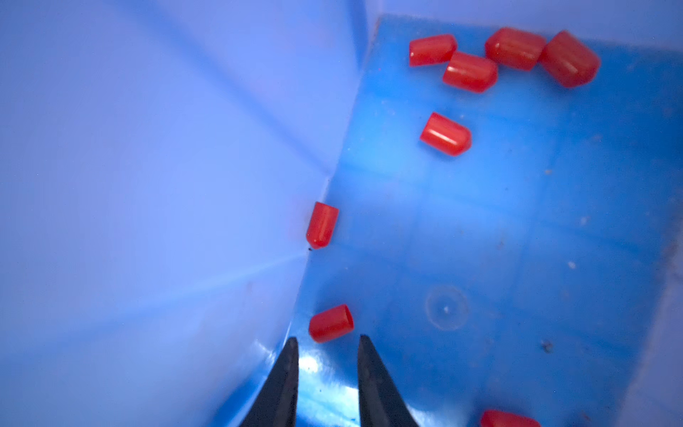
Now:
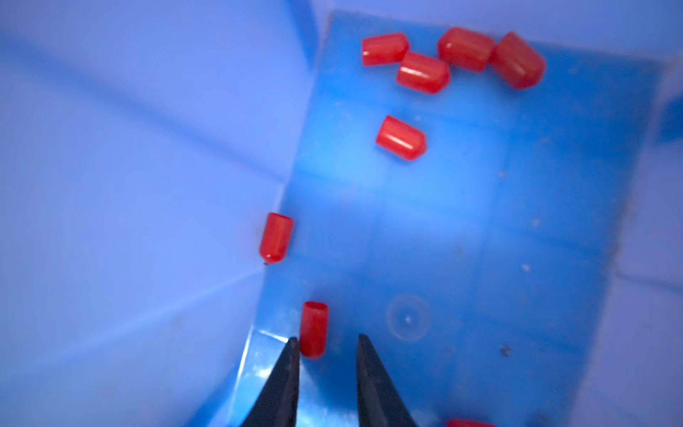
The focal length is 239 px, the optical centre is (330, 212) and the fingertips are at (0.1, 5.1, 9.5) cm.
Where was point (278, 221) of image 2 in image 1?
[324, 209]
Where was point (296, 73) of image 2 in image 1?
[348, 73]
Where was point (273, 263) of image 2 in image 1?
[317, 248]
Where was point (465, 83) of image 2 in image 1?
[512, 82]
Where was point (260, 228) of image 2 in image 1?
[308, 215]
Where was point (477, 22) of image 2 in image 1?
[527, 22]
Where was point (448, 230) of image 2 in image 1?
[489, 225]
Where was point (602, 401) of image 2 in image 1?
[653, 405]
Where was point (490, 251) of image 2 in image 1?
[532, 247]
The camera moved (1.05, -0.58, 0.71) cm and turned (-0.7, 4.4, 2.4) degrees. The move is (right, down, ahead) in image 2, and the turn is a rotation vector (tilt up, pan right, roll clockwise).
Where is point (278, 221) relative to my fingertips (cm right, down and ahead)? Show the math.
Same point in image 1: (324, 209)
Lens distortion: small
With the camera's turn undone = (324, 209) rotated by (0.7, -4.4, -2.4) degrees = (305, 207)
Disparity in x = 305 − 278 = 27 px
Pixels from centre = 305 − 330 = -25 px
Depth = (focal length × move right − pixels from centre × move ahead) / disparity = (239 × 1.05 − (-25) × 0.71) / 27 = (250.95 − (-17.75)) / 27 = 268.7 / 27 = 10.0 cm
Right of the camera = (x − centre x) × depth / focal length = (278 − 330) × 10.0 / 239 = -2.2 cm
Down from the camera = (y − centre y) × depth / focal length = (221 − 212) × 10.0 / 239 = 0.4 cm
Offset = (right, down, depth) − fingertips = (-2.2, 0.4, 10.0) − (0.1, 5.1, 9.5) = (-2.3, -4.7, 0.5) cm
Would closing now pinch that exact spot? no
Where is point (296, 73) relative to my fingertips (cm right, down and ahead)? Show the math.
Same point in image 1: (348, 73)
Lens distortion: small
With the camera's turn undone = (348, 73) rotated by (0.7, -4.4, -2.4) degrees = (324, 69)
Disparity in x = 324 − 296 = 28 px
Pixels from centre = 324 − 330 = -6 px
Depth = (focal length × move right − pixels from centre × move ahead) / disparity = (239 × 1.05 − (-6) × 0.71) / 28 = (250.95 − (-4.26)) / 28 = 255.21 / 28 = 9.1 cm
Right of the camera ≈ -1.3 cm
Down from the camera ≈ -5.0 cm
Offset = (right, down, depth) − fingertips = (-1.3, -5.0, 9.1) − (0.1, 5.1, 9.5) = (-1.4, -10.1, -0.4) cm
Would closing now pinch that exact spot? no
